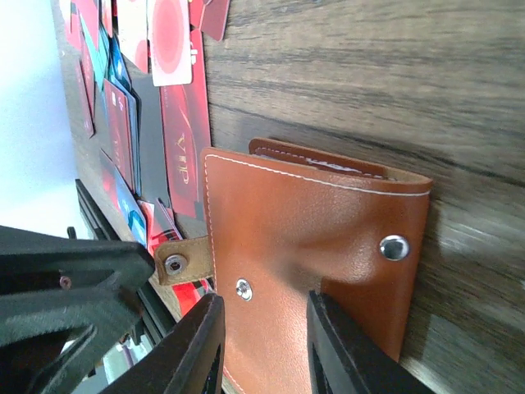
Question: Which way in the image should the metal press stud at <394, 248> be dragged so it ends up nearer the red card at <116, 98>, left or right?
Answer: Left

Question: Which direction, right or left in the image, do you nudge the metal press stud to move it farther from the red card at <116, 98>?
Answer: Right

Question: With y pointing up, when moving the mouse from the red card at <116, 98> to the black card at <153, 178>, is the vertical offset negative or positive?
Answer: Negative

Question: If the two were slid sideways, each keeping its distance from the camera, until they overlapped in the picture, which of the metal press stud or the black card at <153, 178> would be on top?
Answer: The metal press stud

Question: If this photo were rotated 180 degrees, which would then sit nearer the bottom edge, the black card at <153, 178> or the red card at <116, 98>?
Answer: The red card

